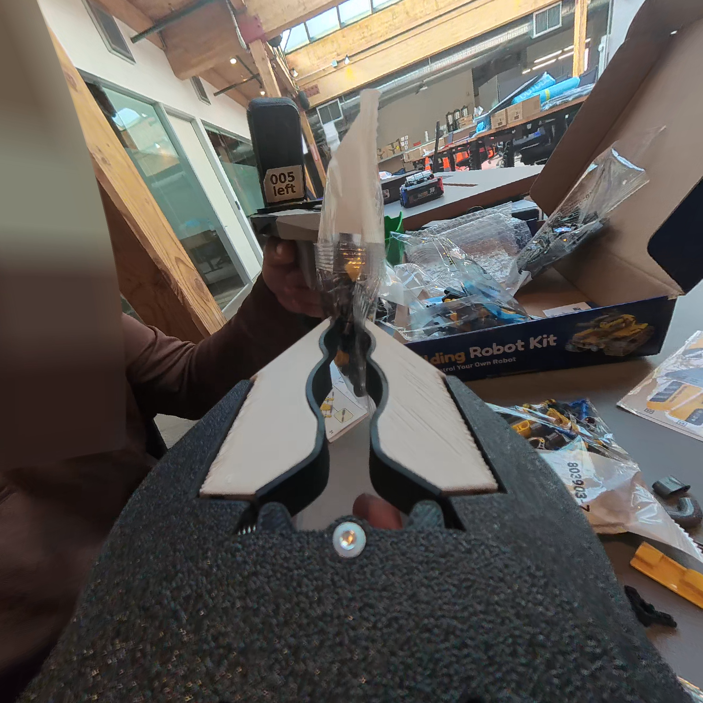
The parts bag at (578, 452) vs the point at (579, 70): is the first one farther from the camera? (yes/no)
no
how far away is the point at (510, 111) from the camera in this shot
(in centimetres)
about 264.4 centimetres
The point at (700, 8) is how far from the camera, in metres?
about 0.306 metres
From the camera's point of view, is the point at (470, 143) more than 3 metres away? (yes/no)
yes
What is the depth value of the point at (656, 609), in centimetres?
about 14.1 centimetres
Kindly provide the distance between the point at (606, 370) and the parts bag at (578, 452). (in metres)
about 0.133 metres
